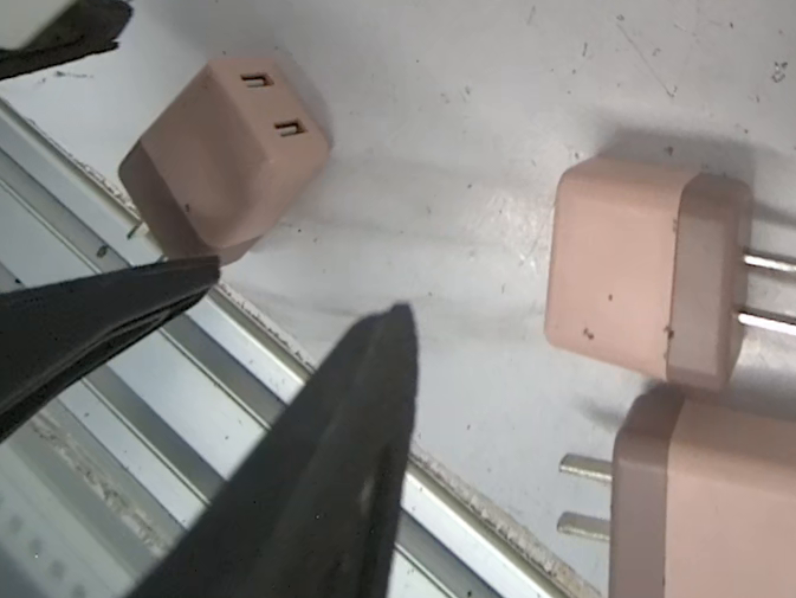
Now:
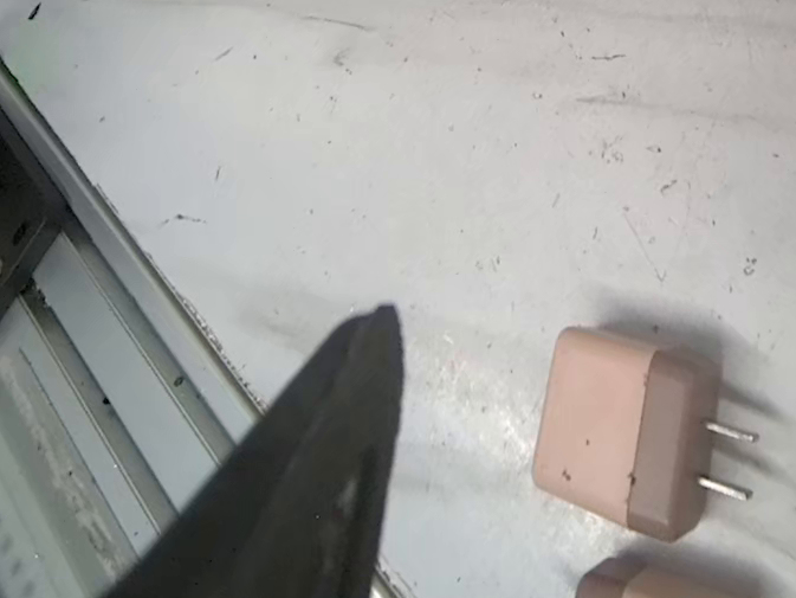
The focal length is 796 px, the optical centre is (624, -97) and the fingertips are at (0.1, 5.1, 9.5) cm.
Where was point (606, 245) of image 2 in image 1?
[600, 62]
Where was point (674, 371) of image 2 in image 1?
[709, 211]
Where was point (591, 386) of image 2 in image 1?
[609, 234]
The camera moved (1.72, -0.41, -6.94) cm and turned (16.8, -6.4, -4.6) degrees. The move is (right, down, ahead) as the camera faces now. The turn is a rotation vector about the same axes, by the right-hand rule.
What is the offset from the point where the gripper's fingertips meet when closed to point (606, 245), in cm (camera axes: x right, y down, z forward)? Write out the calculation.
Match in image 1: (600, 62)
Lens distortion: small, but non-square pixels can throw off triangulation
Estimated depth ≈ 27.1 cm
Right of the camera ≈ -0.6 cm
Down from the camera ≈ 10.9 cm
From the fingertips = (right, down, depth) - fingertips = (-0.6, 10.9, 27.1) - (0.1, 5.1, 9.5) = (-0.7, 5.8, 17.6) cm
If I closed now, would that point be between the fingertips? no
